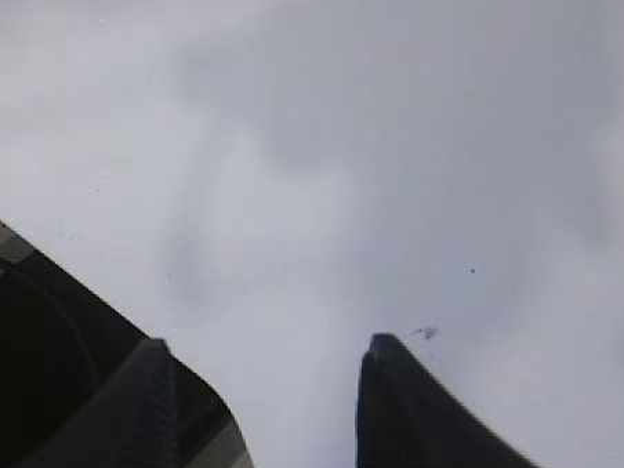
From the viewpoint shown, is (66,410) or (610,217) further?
(66,410)

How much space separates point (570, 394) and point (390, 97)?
0.428 feet

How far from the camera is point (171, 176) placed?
277 millimetres

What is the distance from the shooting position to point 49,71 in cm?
28.1

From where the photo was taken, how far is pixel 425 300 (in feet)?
0.880

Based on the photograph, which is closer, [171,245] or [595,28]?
[595,28]

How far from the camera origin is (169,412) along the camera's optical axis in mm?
109

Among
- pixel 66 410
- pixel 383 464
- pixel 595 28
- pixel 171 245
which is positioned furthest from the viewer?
pixel 66 410

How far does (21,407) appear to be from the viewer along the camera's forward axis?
1.652 feet

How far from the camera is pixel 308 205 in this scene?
0.890 ft

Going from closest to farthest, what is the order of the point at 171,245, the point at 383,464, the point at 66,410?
1. the point at 383,464
2. the point at 171,245
3. the point at 66,410

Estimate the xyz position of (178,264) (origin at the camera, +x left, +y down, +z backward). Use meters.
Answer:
(0.056, 0.013, -0.280)

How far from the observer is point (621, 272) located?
258mm

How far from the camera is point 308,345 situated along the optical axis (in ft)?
0.904

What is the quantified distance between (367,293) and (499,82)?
0.310 feet

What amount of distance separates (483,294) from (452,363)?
30mm

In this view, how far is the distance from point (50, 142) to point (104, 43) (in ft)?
0.158

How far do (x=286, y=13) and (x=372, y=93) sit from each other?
1.84 inches

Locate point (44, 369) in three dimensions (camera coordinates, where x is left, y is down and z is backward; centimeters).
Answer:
(21.0, 10.7, -52.7)

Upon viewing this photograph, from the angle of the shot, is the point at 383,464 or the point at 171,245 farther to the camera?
the point at 171,245

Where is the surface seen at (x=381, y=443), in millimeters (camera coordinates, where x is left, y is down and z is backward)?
(-10, 31, -103)

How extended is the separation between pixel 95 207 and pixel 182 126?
5.1 centimetres

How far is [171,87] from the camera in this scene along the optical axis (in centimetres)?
27.5
